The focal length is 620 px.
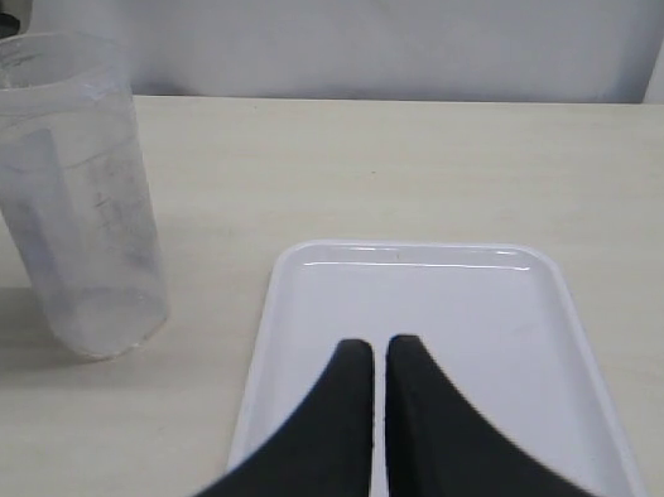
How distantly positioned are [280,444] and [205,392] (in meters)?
0.292

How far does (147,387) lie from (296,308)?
0.338ft

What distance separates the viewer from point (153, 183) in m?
0.544

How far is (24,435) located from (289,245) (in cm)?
21.0

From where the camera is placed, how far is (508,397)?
1.147 feet

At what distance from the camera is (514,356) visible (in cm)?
37.4

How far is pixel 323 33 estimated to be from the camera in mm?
661

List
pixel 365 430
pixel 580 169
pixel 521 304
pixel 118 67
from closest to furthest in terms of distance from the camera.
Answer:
1. pixel 365 430
2. pixel 118 67
3. pixel 521 304
4. pixel 580 169

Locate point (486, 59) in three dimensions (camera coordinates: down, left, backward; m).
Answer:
(-0.207, -0.170, -0.676)

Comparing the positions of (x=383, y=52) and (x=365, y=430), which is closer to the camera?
(x=365, y=430)

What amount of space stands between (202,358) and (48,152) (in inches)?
5.88

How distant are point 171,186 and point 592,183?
1.207 feet

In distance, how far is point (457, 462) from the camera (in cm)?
7.2

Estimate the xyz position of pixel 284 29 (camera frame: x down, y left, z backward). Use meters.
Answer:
(-0.232, 0.050, -0.659)

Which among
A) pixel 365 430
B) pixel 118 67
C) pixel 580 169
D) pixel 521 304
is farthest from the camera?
pixel 580 169

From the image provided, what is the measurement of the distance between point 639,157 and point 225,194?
387 mm

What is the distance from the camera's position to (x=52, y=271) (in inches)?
13.35

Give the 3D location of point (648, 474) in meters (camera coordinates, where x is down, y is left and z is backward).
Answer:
(0.113, -0.158, -0.311)

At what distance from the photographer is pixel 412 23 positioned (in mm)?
654

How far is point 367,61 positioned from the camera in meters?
0.681

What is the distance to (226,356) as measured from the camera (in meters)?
0.379

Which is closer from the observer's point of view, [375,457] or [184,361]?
[375,457]

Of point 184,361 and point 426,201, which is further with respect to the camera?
point 426,201
